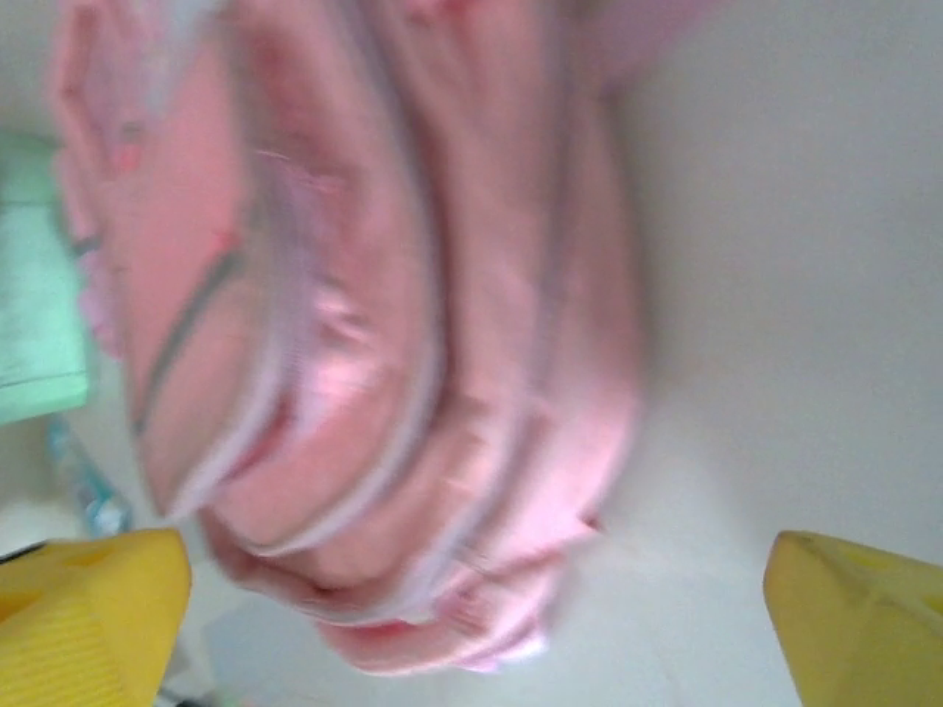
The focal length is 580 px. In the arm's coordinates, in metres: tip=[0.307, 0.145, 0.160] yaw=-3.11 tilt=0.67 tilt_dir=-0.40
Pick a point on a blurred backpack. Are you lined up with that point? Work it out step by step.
Blurred backpack: pixel (370, 370)
Going straight down, the gripper lands at: (712, 383)
Error right in the image: about -0.089 m
Error up in the image: about 0.008 m
Image right, in the arm's axes = (cos(yaw), sin(yaw)) = (cos(-3.11), sin(-3.11)) = (-1.000, -0.032)
Image up, in the arm's axes = (-sin(yaw), cos(yaw)) = (0.032, -1.000)
Move = error right * image right + error up * image up = -0.089 * (-1.000, -0.032) + 0.008 * (0.032, -1.000) = (0.089, -0.005) m
New position = tip + move = (0.307, 0.145) + (0.089, -0.005) = (0.396, 0.140) m
Length of the move = sqrt(0.089^2 + (-0.005)^2) = 0.089 m
Lined up (within 0.02 m)? 0.089 >= 0.02, so no
